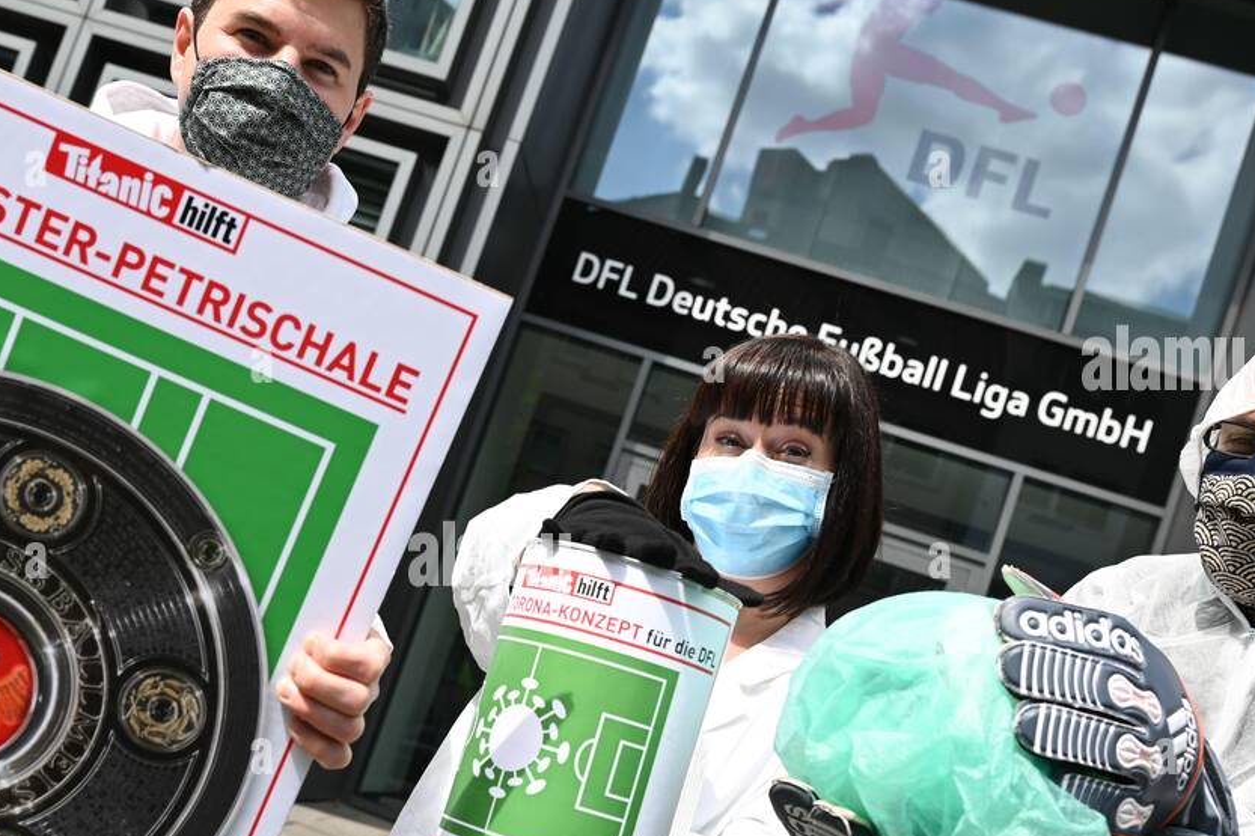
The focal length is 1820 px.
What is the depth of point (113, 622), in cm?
132.3
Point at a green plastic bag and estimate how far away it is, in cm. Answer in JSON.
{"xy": [940, 753], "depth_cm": 116.1}
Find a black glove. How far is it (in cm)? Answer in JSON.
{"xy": [1118, 735], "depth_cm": 116.5}
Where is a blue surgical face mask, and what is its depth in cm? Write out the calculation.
Pixel: (752, 512)
Endpoints: (680, 511), (821, 512)
Size in pixels = sqrt((821 - 680)^2 + (512 - 511)^2) = 141 px
Actual size ≈ 13.1 cm
Depth = focal length * actual size / size in pixels = 1820 * 13.1 / 141 = 169.1 cm
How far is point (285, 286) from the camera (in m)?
1.31
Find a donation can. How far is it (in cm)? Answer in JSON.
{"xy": [582, 732], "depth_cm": 122.2}
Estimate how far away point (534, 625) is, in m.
1.26
